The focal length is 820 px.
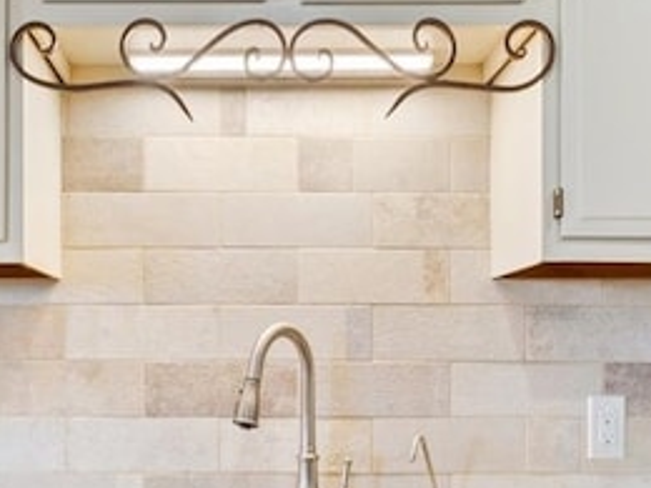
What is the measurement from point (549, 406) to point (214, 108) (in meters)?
0.93

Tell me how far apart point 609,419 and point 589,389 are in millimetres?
75

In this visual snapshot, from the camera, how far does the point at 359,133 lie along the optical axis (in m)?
1.73

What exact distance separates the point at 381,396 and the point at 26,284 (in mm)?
767

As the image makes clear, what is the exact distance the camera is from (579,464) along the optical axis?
1639 millimetres

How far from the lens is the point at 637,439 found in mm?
1645

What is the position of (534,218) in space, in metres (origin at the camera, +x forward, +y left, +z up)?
(1.42, -0.36, 0.04)

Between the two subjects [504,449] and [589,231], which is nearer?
[589,231]

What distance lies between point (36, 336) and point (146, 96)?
546mm

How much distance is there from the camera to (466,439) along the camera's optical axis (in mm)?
1648

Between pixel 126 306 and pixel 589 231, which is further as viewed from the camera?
pixel 126 306

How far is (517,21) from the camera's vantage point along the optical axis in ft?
4.67

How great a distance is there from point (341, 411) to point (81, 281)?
1.97 feet

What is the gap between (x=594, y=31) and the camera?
142 centimetres

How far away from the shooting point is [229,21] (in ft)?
4.74

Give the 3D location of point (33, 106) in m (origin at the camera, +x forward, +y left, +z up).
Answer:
(1.53, 0.52, 0.24)

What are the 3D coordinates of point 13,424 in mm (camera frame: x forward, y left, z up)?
(1672, 643, -376)

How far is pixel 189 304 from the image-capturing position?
170 cm

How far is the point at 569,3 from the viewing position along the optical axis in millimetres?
1420

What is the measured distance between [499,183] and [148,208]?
2.35 feet

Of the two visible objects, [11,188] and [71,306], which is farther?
[71,306]
